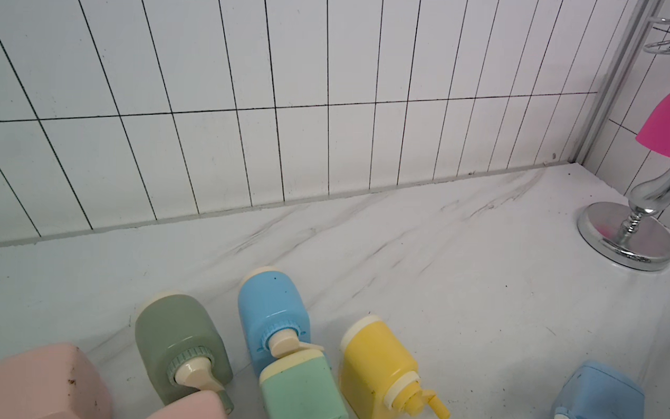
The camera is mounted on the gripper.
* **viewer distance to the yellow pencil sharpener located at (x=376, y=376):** 0.276 metres
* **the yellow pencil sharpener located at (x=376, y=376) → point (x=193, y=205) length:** 0.407 metres
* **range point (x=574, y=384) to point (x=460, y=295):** 0.176 metres
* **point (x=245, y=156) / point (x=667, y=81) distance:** 0.749 metres
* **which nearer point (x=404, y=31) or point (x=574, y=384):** point (x=574, y=384)
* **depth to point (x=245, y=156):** 0.561 metres
